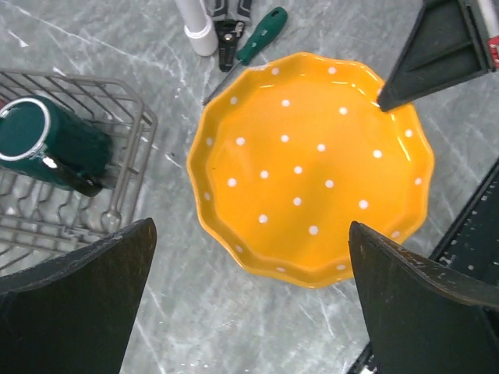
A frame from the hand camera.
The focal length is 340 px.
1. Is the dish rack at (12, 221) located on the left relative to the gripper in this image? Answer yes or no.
yes
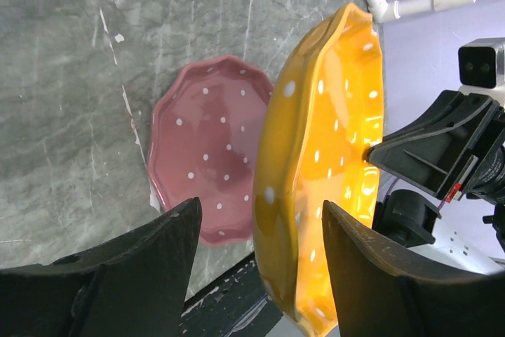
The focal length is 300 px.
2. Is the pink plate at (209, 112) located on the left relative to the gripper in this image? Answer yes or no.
yes
